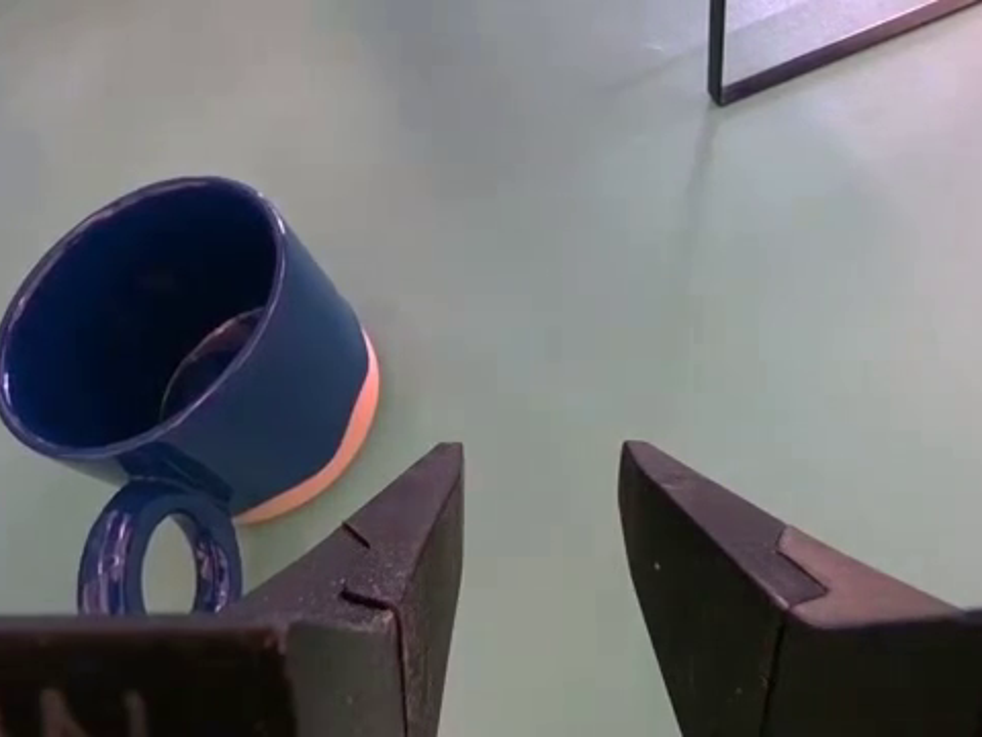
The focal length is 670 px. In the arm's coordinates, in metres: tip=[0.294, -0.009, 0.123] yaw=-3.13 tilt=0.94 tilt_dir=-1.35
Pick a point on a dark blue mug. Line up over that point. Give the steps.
Dark blue mug: pixel (185, 367)
Where the gripper would land: (635, 628)
Gap right in the image ~ -0.178 m
Gap up in the image ~ 0.110 m
Image right, in the arm's axes = (cos(yaw), sin(yaw)) = (cos(-3.13), sin(-3.13)) = (-1.000, -0.012)
Image up, in the arm's axes = (-sin(yaw), cos(yaw)) = (0.012, -1.000)
Move = gap right * image right + gap up * image up = -0.178 * (-1.000, -0.012) + 0.110 * (0.012, -1.000) = (0.179, -0.108) m
Goal = tip + move = (0.294, -0.009) + (0.179, -0.108) = (0.473, -0.117) m
Length of the move = sqrt(0.179**2 + (-0.108)**2) = 0.209 m
Already lined up (within 0.02 m)? 0.209 >= 0.02, so no
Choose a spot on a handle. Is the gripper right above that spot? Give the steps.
Handle: pixel (150, 500)
Where the gripper would land: (635, 628)
Gap right in the image ~ -0.131 m
Gap up in the image ~ 0.028 m
Image right, in the arm's axes = (cos(yaw), sin(yaw)) = (cos(-3.13), sin(-3.13)) = (-1.000, -0.012)
Image up, in the arm's axes = (-sin(yaw), cos(yaw)) = (0.012, -1.000)
Move = gap right * image right + gap up * image up = -0.131 * (-1.000, -0.012) + 0.028 * (0.012, -1.000) = (0.131, -0.026) m
Goal = tip + move = (0.294, -0.009) + (0.131, -0.026) = (0.425, -0.035) m
Length of the move = sqrt(0.131**2 + (-0.026)**2) = 0.134 m
Lined up (within 0.02 m)? 0.134 >= 0.02, so no
